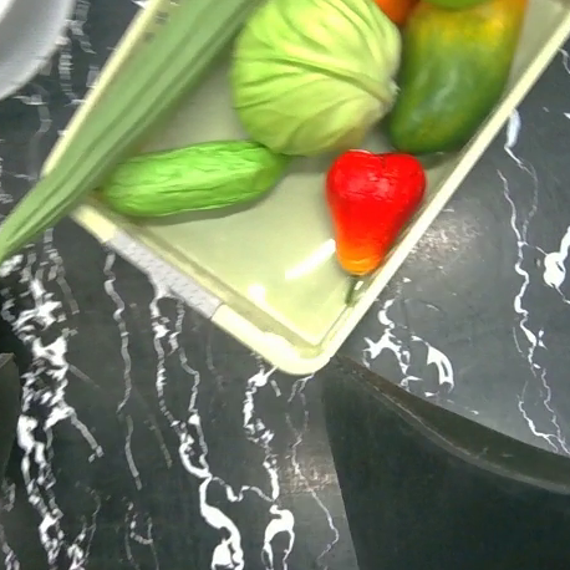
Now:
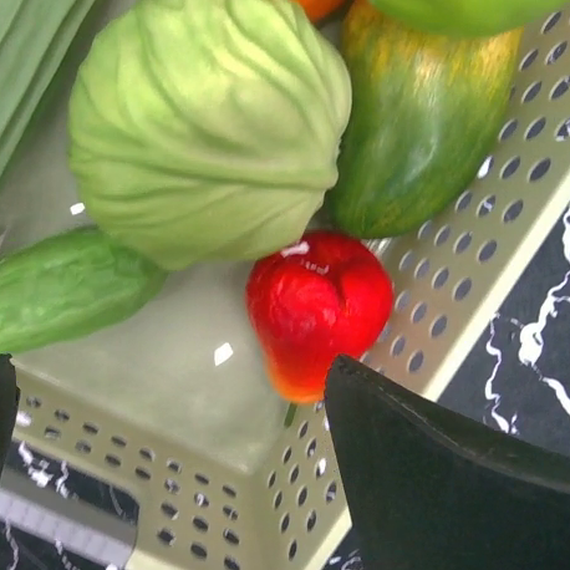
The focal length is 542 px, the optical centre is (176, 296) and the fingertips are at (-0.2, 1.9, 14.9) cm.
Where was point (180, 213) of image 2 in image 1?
[286, 89]
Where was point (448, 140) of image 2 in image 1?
[463, 74]
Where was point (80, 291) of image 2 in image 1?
[220, 164]
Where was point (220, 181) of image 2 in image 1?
[311, 69]
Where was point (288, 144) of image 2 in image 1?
[353, 54]
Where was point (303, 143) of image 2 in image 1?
[362, 55]
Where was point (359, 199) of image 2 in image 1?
[405, 119]
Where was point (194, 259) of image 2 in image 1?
[291, 130]
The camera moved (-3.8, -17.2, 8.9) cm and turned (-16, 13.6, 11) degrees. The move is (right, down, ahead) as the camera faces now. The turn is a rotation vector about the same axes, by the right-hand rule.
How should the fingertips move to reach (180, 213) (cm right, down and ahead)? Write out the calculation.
In image 1: (286, 89)
Lens distortion: small
Corrected for the turn = (286, 89) rotated by (16, -13.6, -11) degrees = (99, -115)
Shift in y = -115 − 213 = -328 px
Pixels from centre = -115 − 296 = -411 px
Depth = (focal length × move down − pixels from centre × move ahead) / shift = (542 × (-17.2) − (-411) × 8.9) / (-328) = (-9322.4 − (-3657.9)) / (-328) = -5664.5 / (-328) = 17.3 cm
Right of the camera = (x − centre x) × depth / focal length = (180 − 176) × 17.3 / 542 = 0.1 cm
Down from the camera = (y − centre y) × depth / focal length = (213 − 296) × 17.3 / 542 = -2.6 cm
Offset = (right, down, depth) − fingertips = (0.1, -2.6, 17.3) − (-0.2, 1.9, 14.9) = (0.3, -4.5, 2.4) cm
If I closed now, would that point be between the fingertips? no
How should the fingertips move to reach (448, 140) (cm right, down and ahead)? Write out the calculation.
In image 1: (463, 74)
Lens distortion: small
Corrected for the turn = (463, 74) rotated by (16, -13.6, -11) degrees = (285, -146)
Shift in y = -146 − 140 = -286 px
Pixels from centre = -146 − 296 = -442 px
Depth = (focal length × move down − pixels from centre × move ahead) / shift = (542 × (-17.2) − (-442) × 8.9) / (-286) = (-9322.4 − (-3933.8)) / (-286) = -5388.6 / (-286) = 18.8 cm
Right of the camera ≈ 9.6 cm
Down from the camera ≈ -5.5 cm
Offset = (right, down, depth) − fingertips = (9.6, -5.5, 18.8) − (-0.2, 1.9, 14.9) = (9.8, -7.4, 3.9) cm
If I closed now, would that point be between the fingertips? no
